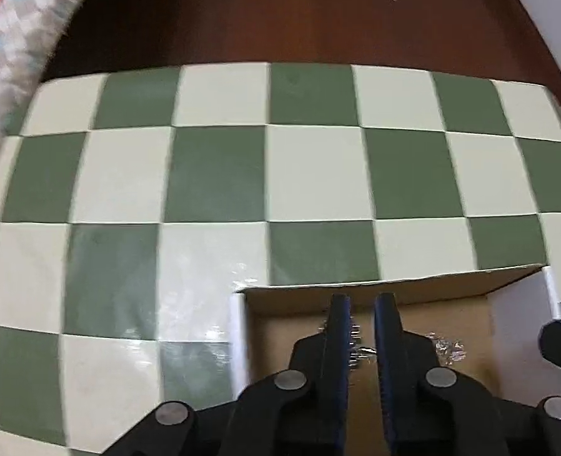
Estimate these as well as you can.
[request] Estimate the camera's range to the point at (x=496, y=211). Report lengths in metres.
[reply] 0.269 m.
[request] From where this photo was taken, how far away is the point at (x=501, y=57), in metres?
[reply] 0.943 m.
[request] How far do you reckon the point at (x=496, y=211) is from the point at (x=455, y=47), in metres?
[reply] 0.896 m.
